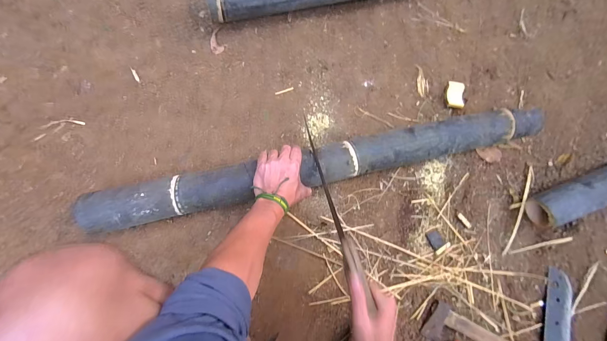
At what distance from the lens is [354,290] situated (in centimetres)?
40.8

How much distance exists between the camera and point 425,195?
672mm

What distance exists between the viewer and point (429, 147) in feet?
1.955

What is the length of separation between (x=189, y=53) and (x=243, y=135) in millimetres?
210

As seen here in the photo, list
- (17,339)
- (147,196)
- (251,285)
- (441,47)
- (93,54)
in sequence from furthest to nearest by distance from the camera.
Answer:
1. (441,47)
2. (93,54)
3. (147,196)
4. (251,285)
5. (17,339)

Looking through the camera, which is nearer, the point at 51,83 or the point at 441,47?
the point at 51,83

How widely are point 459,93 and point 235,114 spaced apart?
1.742ft

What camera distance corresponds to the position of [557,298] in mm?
682

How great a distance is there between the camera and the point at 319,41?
638 millimetres

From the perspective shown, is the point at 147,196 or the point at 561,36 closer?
the point at 147,196

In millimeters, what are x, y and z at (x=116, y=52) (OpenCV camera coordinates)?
(-393, -247, 583)

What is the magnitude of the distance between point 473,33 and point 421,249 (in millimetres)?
547

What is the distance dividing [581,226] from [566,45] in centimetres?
47.3

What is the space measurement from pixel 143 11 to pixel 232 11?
8.22 inches

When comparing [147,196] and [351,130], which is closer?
[147,196]

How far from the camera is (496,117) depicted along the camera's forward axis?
0.621 metres

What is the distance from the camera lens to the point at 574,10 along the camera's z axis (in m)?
0.740

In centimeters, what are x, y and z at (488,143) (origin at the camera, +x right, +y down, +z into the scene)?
(41.8, -6.1, 62.7)

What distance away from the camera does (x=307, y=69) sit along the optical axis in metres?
0.637

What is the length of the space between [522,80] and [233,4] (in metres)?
0.721

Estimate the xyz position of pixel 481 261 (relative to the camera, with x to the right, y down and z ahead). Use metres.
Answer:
(0.434, 0.223, 0.676)

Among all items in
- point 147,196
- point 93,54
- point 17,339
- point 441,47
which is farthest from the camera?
point 441,47

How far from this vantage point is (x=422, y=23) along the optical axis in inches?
26.47
